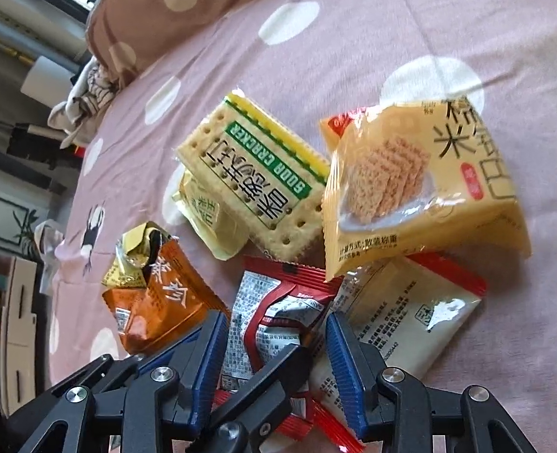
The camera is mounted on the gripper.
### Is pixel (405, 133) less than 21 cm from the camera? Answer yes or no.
Yes.

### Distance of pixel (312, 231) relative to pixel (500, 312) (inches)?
About 3.8 in.

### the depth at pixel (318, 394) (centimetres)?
About 11.9 cm.

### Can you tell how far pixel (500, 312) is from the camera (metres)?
About 0.095 m.

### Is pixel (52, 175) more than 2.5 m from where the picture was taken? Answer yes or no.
No.

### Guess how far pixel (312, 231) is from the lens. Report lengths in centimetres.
About 14.4 cm.

